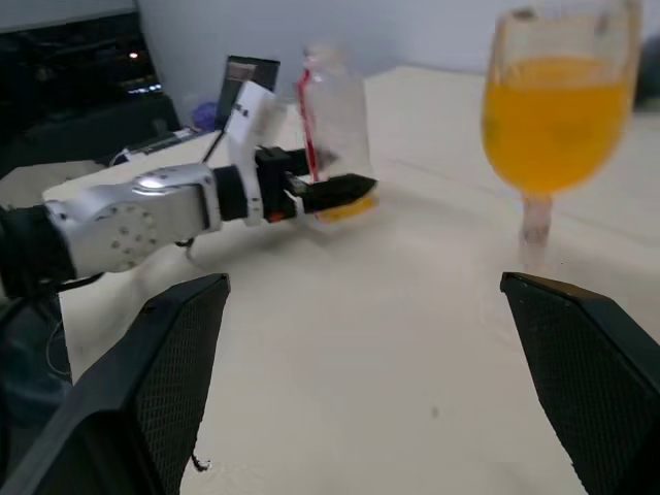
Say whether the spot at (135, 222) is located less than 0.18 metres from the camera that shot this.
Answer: No.
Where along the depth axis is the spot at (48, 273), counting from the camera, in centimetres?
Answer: Estimated at 27 centimetres.
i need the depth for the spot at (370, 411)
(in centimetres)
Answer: The depth is 20 centimetres.
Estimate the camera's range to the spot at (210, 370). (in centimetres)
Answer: 9 centimetres or so.
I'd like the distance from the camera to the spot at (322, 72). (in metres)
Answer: Its depth is about 0.32 metres.
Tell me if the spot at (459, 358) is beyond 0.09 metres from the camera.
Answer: Yes.
